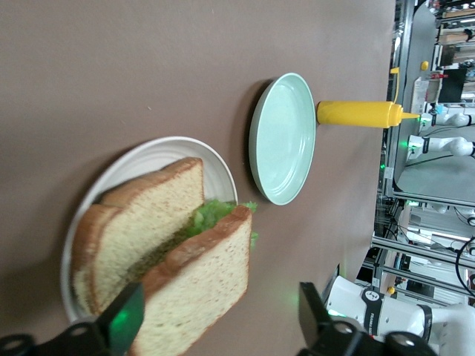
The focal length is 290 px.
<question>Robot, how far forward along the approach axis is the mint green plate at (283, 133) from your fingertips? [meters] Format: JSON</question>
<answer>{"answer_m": 0.310}</answer>
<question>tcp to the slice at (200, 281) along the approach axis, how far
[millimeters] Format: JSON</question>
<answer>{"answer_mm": 63}</answer>
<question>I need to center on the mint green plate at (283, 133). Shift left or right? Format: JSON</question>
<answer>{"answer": "right"}</answer>
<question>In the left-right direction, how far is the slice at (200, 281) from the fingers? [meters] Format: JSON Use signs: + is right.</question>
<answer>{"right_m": -0.021}</answer>
